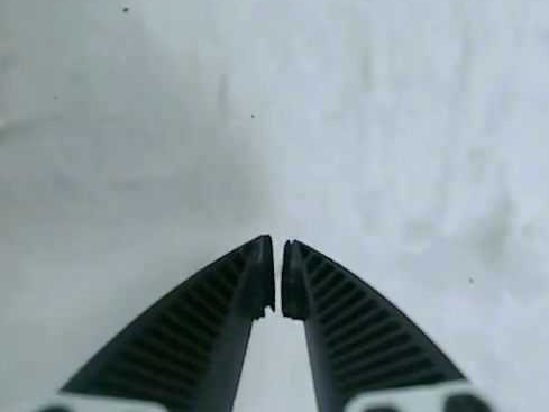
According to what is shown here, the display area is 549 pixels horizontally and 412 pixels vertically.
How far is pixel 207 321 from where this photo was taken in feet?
0.334

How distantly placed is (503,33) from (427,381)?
92mm

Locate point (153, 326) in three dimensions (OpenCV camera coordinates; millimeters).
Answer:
(-23, 23, 100)

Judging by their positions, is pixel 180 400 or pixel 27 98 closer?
pixel 180 400

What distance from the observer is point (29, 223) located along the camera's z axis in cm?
14.0

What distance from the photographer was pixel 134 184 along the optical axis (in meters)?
0.137

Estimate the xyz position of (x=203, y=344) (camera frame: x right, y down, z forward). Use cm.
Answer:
(-1.3, 2.6, 9.7)

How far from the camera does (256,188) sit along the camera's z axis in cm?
13.7

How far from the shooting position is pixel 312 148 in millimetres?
135

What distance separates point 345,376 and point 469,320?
7.2 centimetres

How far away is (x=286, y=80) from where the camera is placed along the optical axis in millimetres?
131

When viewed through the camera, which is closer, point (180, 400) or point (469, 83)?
point (180, 400)

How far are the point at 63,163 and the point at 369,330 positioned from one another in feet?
0.295

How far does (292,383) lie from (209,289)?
0.056 metres

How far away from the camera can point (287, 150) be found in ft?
0.443

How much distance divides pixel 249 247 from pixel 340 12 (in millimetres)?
64

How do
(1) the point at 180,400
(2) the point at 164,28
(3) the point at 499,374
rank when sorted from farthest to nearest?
1. (3) the point at 499,374
2. (2) the point at 164,28
3. (1) the point at 180,400

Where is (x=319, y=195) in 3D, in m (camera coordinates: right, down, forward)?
(0.012, -0.003, 0.138)

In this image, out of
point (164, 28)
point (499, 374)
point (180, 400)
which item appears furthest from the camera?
point (499, 374)

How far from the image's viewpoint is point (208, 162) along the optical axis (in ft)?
0.445

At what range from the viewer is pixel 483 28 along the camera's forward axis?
128mm

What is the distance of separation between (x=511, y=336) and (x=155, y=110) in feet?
0.389
